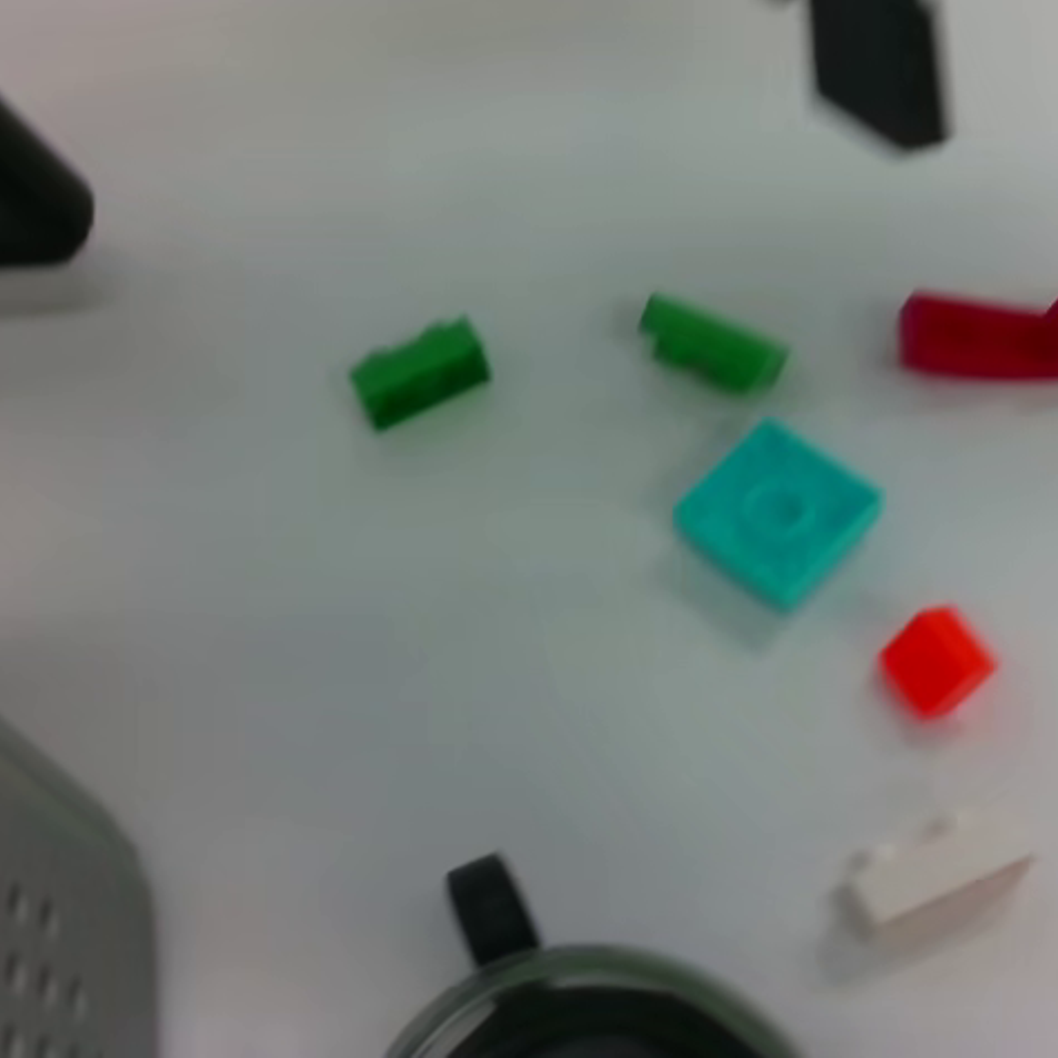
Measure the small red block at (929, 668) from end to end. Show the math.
Actual span ~ 1.9 cm
Edge pixels: (901, 696), (969, 629)
Span in the image = sqrt((969 - 901)**2 + (696 - 629)**2) = 95 px
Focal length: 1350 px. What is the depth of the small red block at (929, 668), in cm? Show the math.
Distance = focal length * actual span / span in the image = 1350 * 1.9 / 95 = 27.0 cm
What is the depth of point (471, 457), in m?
0.319
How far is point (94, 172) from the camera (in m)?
0.387
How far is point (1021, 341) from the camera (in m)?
0.304
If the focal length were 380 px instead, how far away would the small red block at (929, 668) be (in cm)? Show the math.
Distance = focal length * actual span / span in the image = 380 * 1.9 / 95 = 7.6 cm
